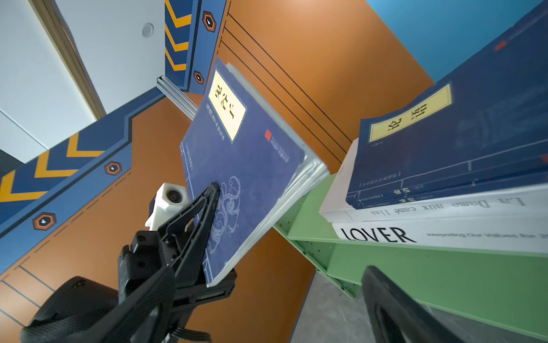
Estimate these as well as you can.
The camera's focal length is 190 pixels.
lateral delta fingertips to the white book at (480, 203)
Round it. In the left-right direction, the white book at (480, 203) is displaced from the claw by 16 centimeters right.
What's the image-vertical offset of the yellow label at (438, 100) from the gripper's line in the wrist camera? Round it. In the wrist view, the vertical jog that puts the tool tip in line with the yellow label at (438, 100) is 5 centimeters up.
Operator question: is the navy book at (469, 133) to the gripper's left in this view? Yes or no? No
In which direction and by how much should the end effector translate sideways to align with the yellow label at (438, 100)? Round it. The left-right offset of the yellow label at (438, 100) with respect to the end effector is 18 centimeters right.
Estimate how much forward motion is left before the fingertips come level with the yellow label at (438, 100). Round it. Only counting the approach direction, the yellow label at (438, 100) is forward of the fingertip plane by 14 centimeters.
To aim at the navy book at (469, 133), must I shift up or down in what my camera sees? As shown by the wrist cam, the gripper reaches the navy book at (469, 133) in aim by moving up.
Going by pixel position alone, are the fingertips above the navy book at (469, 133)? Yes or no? No.
